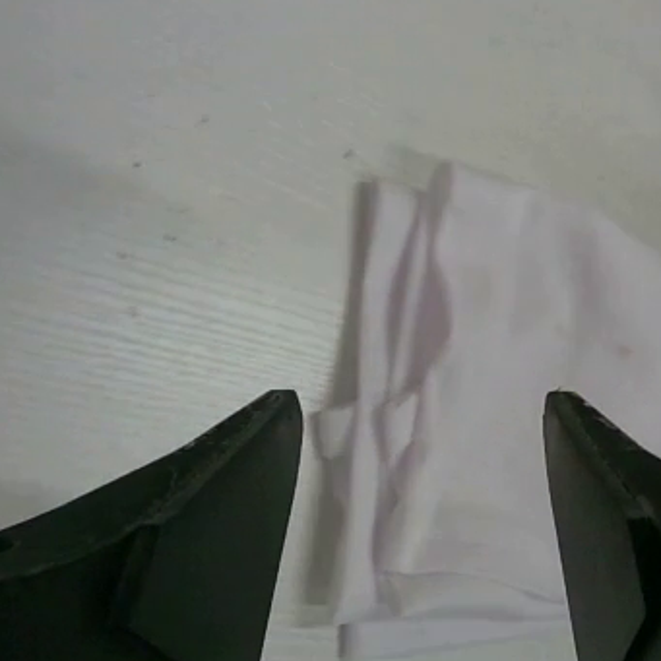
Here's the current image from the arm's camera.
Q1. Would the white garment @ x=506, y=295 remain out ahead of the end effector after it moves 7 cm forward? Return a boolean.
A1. true

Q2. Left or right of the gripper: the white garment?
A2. right

